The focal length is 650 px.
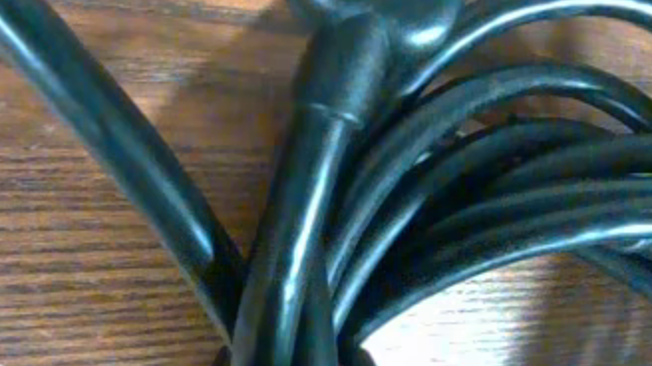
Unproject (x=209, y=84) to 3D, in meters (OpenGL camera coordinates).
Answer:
(-0.017, 0.015, -0.095)

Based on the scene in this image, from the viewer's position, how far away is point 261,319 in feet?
0.253

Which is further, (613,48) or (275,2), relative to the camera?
(613,48)

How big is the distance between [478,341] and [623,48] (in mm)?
61

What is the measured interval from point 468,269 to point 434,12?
1.42 inches

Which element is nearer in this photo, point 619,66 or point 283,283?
point 283,283

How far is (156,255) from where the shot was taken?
9.6cm

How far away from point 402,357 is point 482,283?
2.0cm

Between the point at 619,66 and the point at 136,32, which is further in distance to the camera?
the point at 619,66

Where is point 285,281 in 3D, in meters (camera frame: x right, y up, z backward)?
(-0.005, -0.012, -0.077)

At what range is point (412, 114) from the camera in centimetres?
9.1

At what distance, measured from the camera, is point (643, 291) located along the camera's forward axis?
0.111 m

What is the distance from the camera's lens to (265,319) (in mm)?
77

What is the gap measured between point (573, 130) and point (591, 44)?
0.077 feet

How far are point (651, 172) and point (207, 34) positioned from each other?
70mm

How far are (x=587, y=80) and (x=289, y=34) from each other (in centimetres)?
4.9

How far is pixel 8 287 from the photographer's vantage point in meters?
0.089

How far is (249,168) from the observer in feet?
0.326

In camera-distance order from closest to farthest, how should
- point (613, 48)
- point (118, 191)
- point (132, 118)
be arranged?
point (132, 118) → point (118, 191) → point (613, 48)

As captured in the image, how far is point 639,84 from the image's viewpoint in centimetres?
12.4

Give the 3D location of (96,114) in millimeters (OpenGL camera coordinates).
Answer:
(-25, 7, -68)

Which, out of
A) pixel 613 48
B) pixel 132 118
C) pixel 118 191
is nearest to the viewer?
pixel 132 118

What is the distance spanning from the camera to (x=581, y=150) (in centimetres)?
9.9
